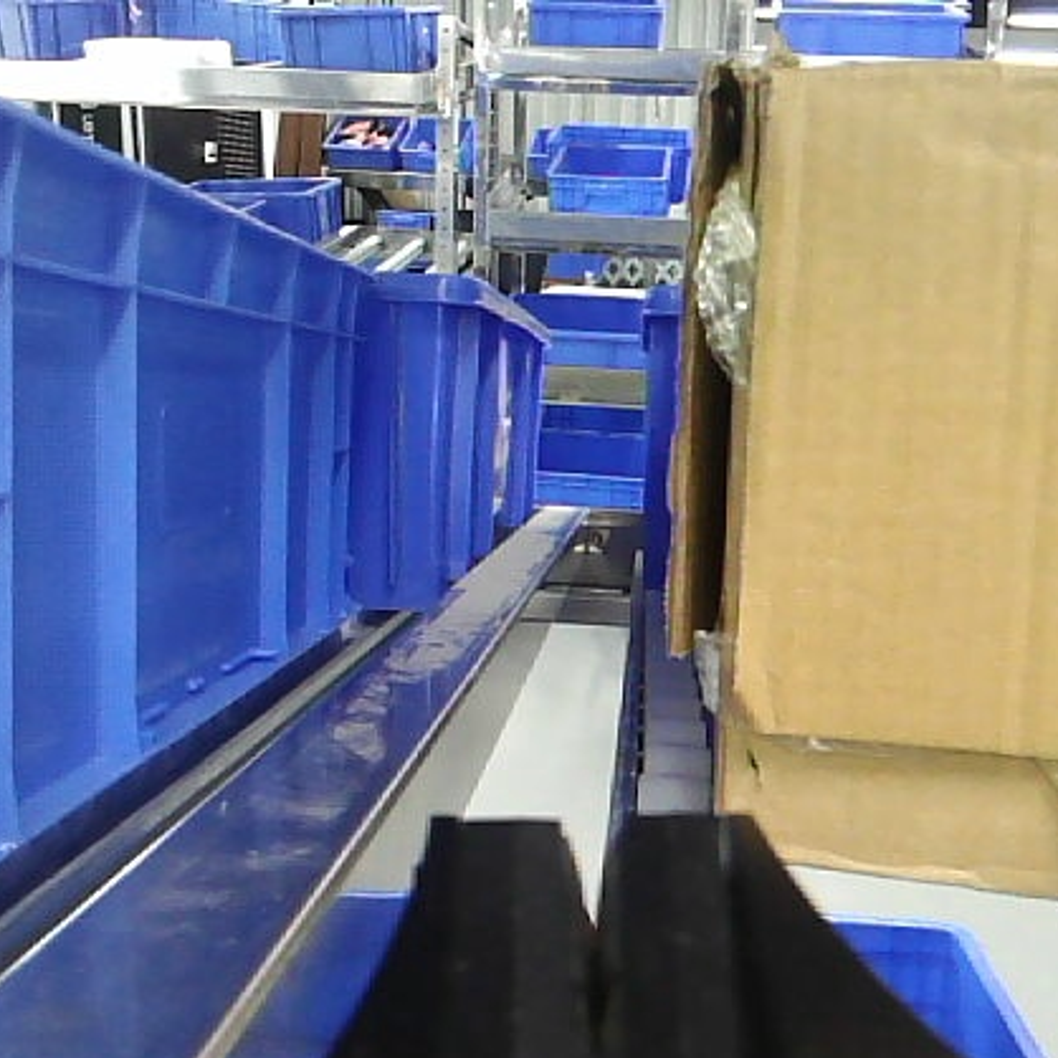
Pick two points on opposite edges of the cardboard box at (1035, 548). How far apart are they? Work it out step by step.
Real size ≈ 18.7 cm
Edges: (1035, 72), (1035, 892)
Apparent size = 892 - 72 = 820 px
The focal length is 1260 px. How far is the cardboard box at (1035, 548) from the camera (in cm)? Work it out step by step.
Depth = focal length × real size / apparent size = 1260 × 18.7 / 820 = 28.7 cm
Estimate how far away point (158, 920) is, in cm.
23.8
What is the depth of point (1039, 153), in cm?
27.6
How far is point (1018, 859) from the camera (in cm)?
30.0
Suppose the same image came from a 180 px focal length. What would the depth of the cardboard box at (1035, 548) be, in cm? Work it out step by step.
Depth = focal length × real size / apparent size = 180 × 18.7 / 820 = 4.1 cm
